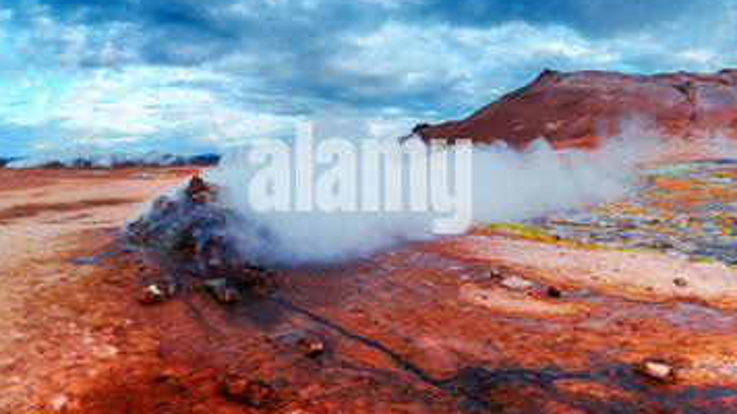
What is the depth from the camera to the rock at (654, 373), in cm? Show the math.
Opposite edges: (639, 366), (673, 376)
Physical span across the line of sight ~ 34.4 cm
Span in the image = sqrt((673 - 639)**2 + (376 - 366)**2) = 35 px
Focal length ~ 460 px
Depth = focal length * physical span / span in the image = 460 * 34.4 / 35 = 452.1 cm
